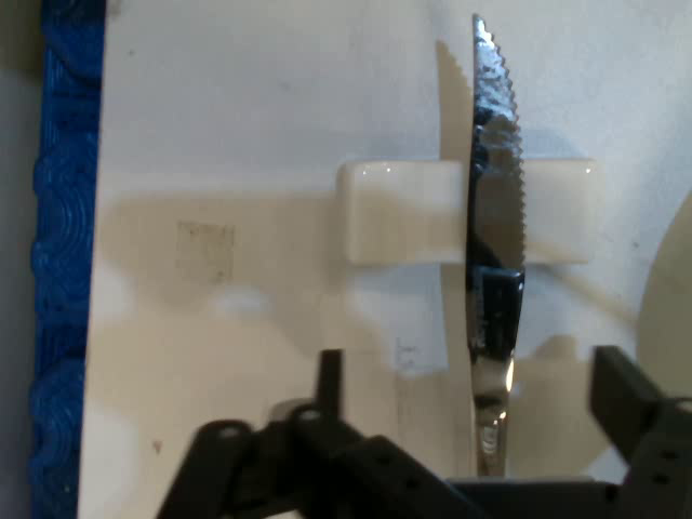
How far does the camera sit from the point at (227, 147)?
22.0 cm.
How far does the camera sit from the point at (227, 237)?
22.3 cm.
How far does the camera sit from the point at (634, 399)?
14.8 cm.
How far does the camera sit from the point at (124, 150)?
22.2 cm.
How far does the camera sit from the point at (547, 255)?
20.1 cm.
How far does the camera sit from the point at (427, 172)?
20.0 cm.
